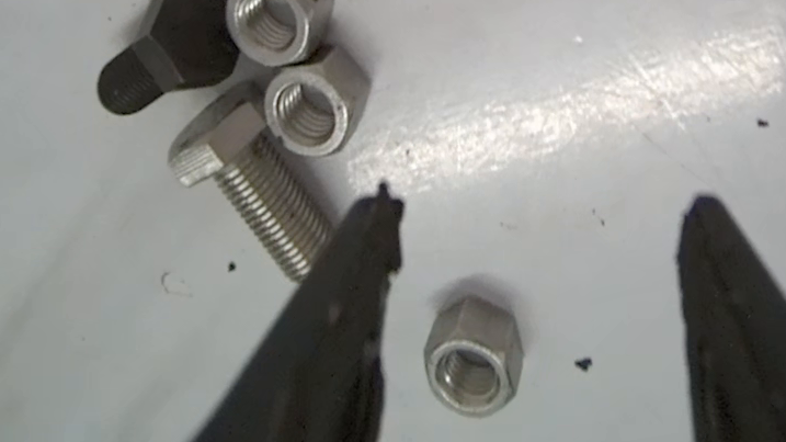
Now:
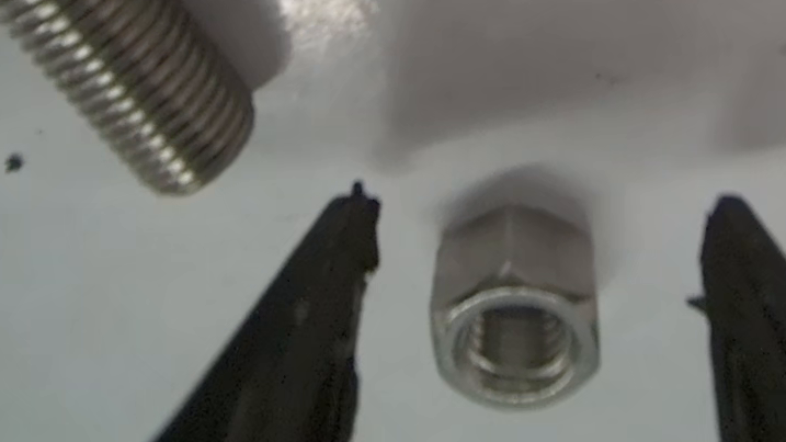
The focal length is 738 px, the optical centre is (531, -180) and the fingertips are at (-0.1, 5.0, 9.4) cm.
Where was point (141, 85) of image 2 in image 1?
[284, 227]
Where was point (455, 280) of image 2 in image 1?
[438, 336]
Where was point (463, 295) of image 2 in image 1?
[440, 342]
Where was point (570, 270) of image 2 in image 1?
[495, 335]
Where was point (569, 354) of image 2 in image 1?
[497, 385]
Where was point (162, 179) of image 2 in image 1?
[294, 273]
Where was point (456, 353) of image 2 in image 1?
[438, 378]
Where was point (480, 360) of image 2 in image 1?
[453, 384]
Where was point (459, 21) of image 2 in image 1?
[428, 194]
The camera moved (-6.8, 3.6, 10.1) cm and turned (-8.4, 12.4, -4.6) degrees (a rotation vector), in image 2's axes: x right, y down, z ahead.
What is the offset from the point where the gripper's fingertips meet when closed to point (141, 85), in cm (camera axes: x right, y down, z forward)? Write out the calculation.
Same point in image 1: (284, 227)
Lens distortion: small
Without the rotation = (284, 227) rotated by (8.4, -12.4, 4.6) degrees = (84, 102)
Shift in x = 84 − 141 = -57 px
Pixels from centre = 84 − 531 = -447 px
Depth = (focal length × move right − pixels from centre × move ahead) ÷ shift = (738 × (-6.8) − (-447) × 10.1) ÷ (-57) = (-5018.4 − (-4514.7)) ÷ (-57) = -503.7 ÷ (-57) = 8.8 cm
Right of the camera ≈ -4.6 cm
Down from the camera ≈ 2.9 cm
Offset = (right, down, depth) − fingertips = (-4.6, 2.9, 8.8) − (-0.1, 5.0, 9.4) = (-4.5, -2.1, -0.6) cm
Between the fingers? no
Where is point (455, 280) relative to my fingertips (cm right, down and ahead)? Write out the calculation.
Same point in image 1: (438, 336)
Lens distortion: small
Without the rotation = (438, 336) rotated by (8.4, -12.4, 4.6) degrees = (248, 197)
Shift in x = 248 − 455 = -207 px
Pixels from centre = 248 − 531 = -283 px
Depth = (focal length × move right − pixels from centre × move ahead) ÷ shift = (738 × (-6.8) − (-283) × 10.1) ÷ (-207) = (-5018.4 − (-2858.3)) ÷ (-207) = -2160.1 ÷ (-207) = 10.4 cm
Right of the camera ≈ -1.1 cm
Down from the camera ≈ 6.1 cm
Offset = (right, down, depth) − fingertips = (-1.1, 6.1, 10.4) − (-0.1, 5.0, 9.4) = (-1.0, 1.1, 1.0) cm
Between the fingers? maybe
